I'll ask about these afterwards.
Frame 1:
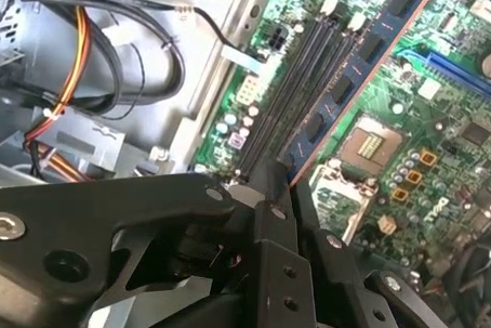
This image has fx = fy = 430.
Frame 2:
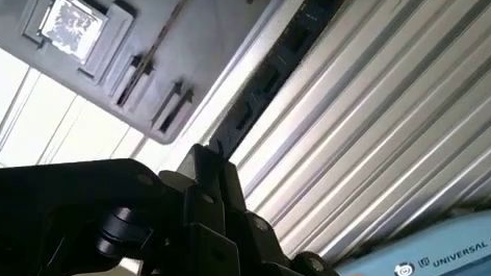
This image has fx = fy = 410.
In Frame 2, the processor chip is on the left.
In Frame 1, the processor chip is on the right.
